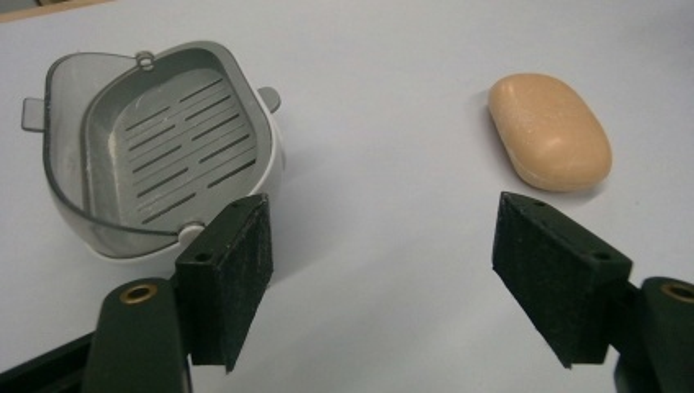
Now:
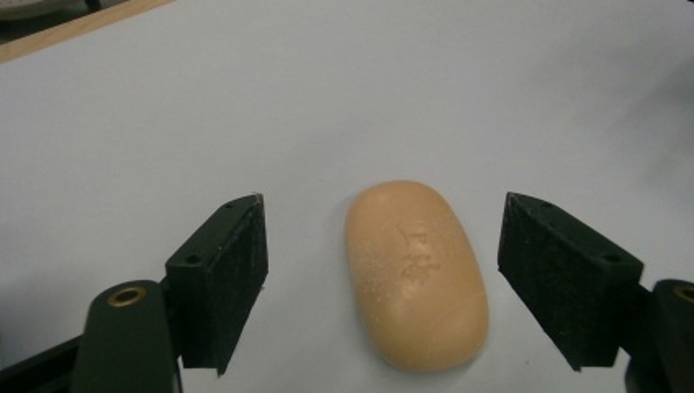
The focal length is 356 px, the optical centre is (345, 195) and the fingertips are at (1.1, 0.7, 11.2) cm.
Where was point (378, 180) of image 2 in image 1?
[510, 73]
